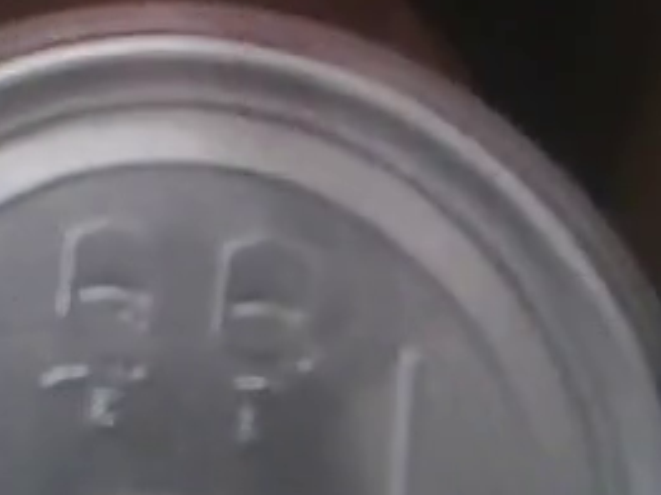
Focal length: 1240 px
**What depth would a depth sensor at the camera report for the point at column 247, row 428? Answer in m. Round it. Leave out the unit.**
0.07

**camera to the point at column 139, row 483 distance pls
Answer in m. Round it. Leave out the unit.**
0.07

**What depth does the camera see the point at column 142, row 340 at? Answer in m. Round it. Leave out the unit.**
0.08

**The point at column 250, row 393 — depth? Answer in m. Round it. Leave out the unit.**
0.08

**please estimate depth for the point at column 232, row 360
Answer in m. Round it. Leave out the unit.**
0.08

